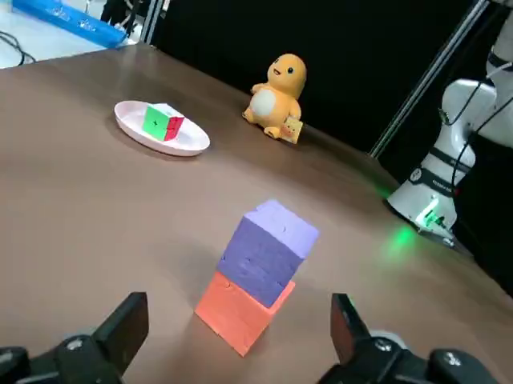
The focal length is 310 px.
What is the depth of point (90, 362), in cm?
8.5
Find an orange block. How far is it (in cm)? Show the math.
Location: (236, 308)
Endpoints: (211, 280), (270, 321)
Size in pixels = sqrt((270 - 211)^2 + (321 - 280)^2) = 72 px
Actual size ≈ 6.3 cm
Depth = focal length * actual size / size in pixels = 310 * 6.3 / 72 = 27.1 cm
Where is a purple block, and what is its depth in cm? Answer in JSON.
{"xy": [268, 244], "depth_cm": 24.8}
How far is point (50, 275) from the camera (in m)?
0.263
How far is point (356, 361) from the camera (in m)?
0.087
